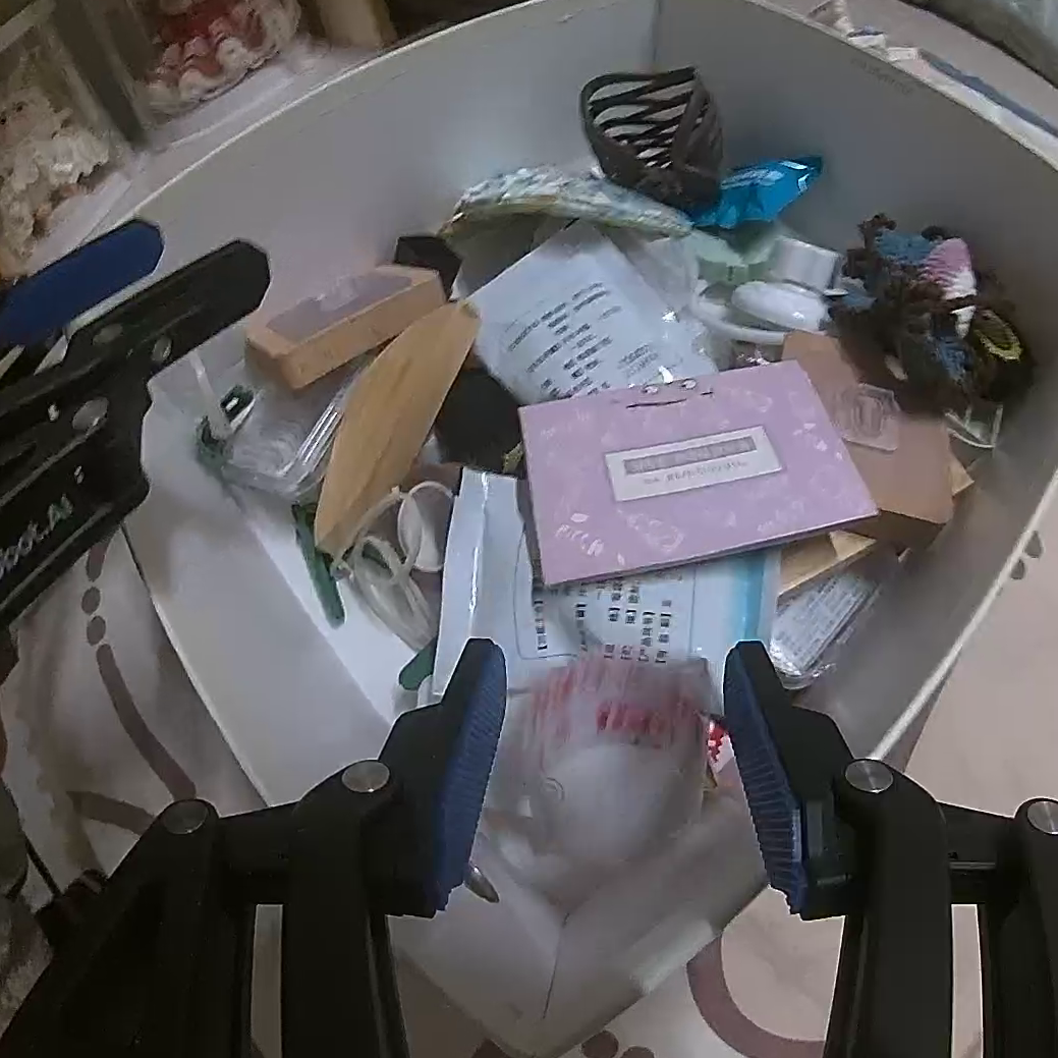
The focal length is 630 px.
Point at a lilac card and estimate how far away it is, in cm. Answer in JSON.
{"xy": [682, 469], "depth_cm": 17.8}
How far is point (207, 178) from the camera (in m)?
0.17
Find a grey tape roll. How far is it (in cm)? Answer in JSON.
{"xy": [613, 744], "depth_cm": 16.2}
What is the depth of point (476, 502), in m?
0.19
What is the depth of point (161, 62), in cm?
33.5
